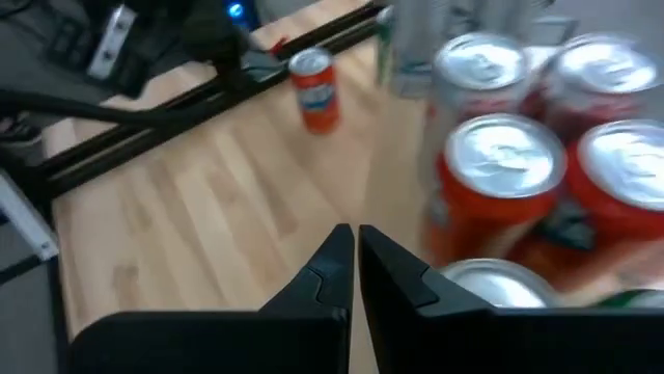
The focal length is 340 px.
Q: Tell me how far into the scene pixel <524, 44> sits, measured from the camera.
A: 11.6 in
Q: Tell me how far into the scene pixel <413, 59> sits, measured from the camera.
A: 12.6 in
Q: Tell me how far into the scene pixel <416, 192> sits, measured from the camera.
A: 12.0 in
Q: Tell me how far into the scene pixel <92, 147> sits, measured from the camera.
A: 22.7 in
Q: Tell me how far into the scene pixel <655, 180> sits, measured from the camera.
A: 6.1 in
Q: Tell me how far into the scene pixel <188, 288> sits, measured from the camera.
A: 17.1 in
